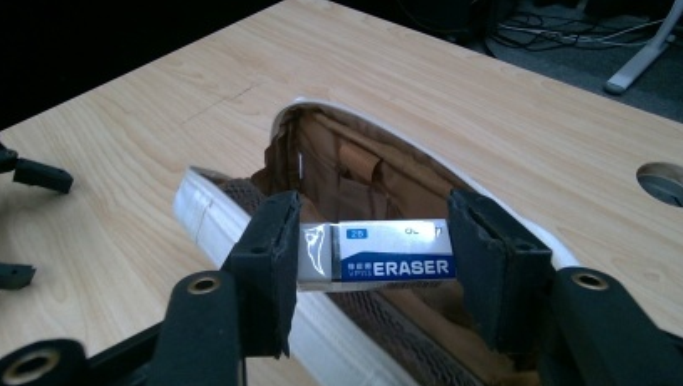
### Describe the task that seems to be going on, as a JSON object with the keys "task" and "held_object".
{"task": "moving an eraser into or out of a pouch", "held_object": "eraser"}

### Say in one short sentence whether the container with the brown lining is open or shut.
The container with the brown lining is open.

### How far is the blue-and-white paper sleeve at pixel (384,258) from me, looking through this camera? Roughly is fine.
9 cm

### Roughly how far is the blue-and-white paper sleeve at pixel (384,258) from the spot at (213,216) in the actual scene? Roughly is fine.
12 cm

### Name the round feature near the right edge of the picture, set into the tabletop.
A cable hole in the desk

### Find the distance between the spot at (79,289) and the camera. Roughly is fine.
27 cm

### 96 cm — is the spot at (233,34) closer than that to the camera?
Yes

